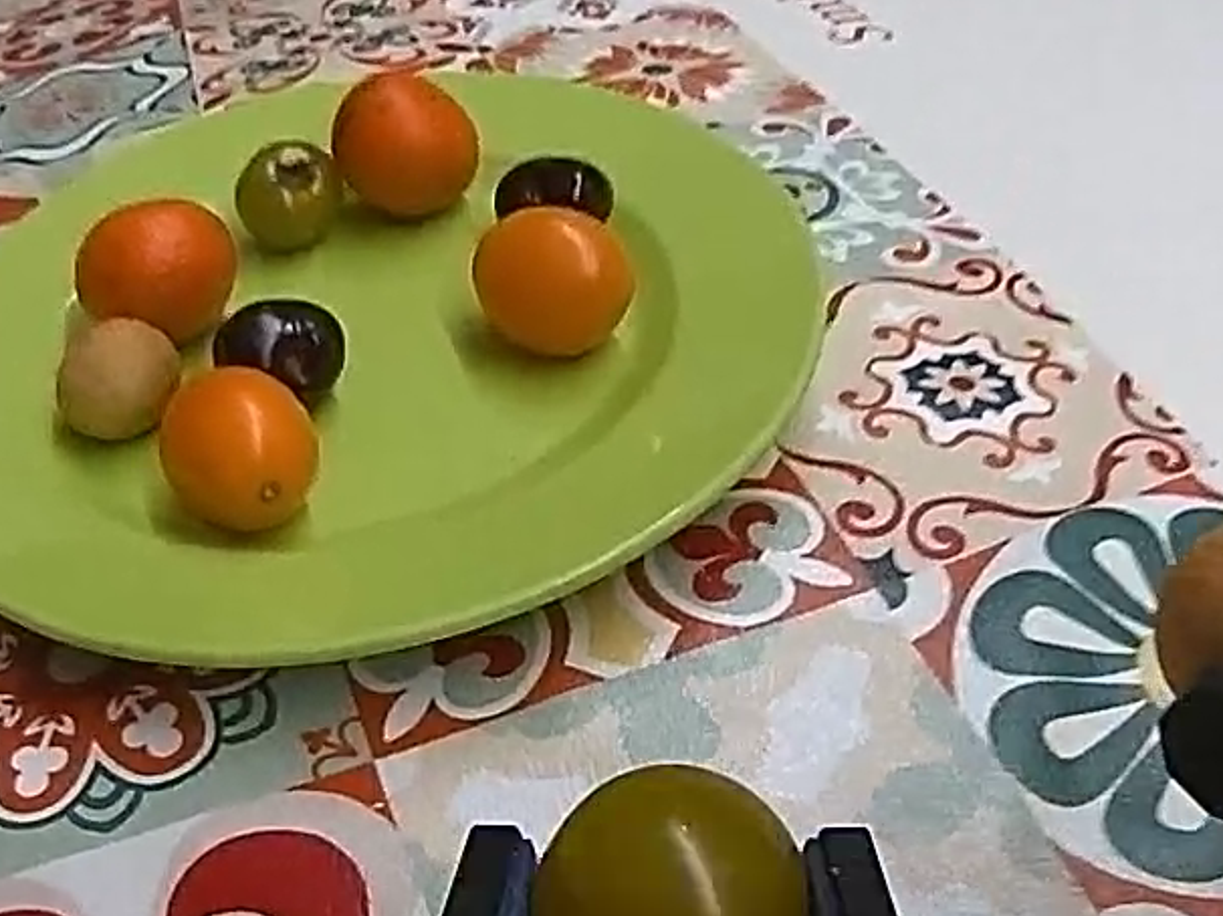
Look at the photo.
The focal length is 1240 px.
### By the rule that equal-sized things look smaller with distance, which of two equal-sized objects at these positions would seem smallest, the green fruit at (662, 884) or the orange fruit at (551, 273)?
The orange fruit

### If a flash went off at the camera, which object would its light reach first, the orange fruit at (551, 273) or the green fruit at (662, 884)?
The green fruit

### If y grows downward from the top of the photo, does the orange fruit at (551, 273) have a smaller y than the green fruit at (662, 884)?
Yes

